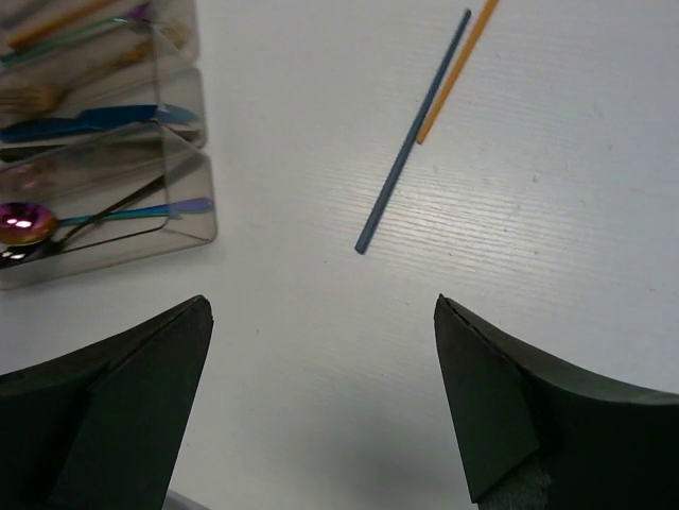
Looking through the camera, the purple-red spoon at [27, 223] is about 35.3 cm away.
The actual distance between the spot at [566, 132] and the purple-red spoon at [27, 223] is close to 42.7 cm.
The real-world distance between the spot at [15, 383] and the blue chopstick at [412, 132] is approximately 26.9 cm.
